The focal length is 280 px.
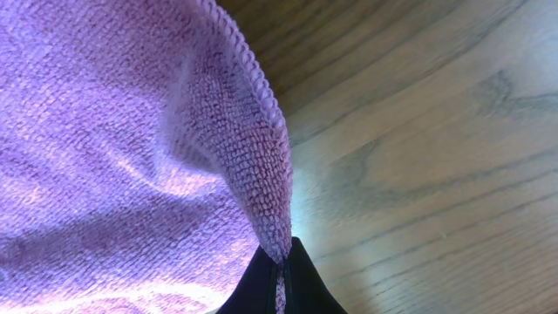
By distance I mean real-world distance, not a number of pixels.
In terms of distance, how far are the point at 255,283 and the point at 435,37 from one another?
10.9 cm

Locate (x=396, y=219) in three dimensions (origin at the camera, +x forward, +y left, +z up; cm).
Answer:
(14.7, -6.3, -3.3)

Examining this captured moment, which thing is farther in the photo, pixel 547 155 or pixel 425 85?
pixel 547 155

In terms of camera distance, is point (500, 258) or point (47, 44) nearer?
point (47, 44)

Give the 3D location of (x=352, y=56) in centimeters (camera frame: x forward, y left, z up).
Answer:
(10.9, -2.9, 3.9)

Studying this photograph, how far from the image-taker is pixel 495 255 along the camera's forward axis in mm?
166

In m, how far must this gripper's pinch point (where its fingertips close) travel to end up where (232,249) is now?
0.044

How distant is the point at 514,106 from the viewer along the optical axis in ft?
0.409

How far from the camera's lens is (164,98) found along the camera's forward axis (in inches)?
4.16

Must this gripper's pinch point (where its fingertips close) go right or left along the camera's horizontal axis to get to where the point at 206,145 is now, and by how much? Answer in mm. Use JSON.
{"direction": "left", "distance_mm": 26}

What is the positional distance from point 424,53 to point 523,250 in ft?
0.466

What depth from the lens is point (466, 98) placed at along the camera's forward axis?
12.1 cm

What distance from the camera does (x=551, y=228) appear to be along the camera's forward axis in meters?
0.160

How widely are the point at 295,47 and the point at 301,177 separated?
0.186 ft

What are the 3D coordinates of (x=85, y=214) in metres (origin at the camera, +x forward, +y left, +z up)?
(0.123, 0.083, -0.026)

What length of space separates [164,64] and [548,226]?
0.216 meters

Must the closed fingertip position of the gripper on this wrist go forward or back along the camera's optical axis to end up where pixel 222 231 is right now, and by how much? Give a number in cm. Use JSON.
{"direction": "forward", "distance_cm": 3.4}

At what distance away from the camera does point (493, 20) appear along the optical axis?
10.8cm

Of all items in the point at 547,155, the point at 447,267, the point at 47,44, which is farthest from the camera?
the point at 447,267

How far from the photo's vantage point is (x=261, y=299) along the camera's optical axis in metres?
0.061

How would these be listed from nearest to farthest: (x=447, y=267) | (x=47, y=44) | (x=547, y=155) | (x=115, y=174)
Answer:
1. (x=47, y=44)
2. (x=115, y=174)
3. (x=547, y=155)
4. (x=447, y=267)

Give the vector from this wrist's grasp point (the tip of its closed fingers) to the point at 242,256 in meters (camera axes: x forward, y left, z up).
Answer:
(0.040, 0.016, -0.013)

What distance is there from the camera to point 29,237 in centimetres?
12.4

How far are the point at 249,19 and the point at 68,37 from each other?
0.062 m

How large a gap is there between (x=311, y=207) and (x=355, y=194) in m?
0.022

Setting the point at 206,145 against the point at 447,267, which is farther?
the point at 447,267

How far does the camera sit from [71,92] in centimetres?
10.2
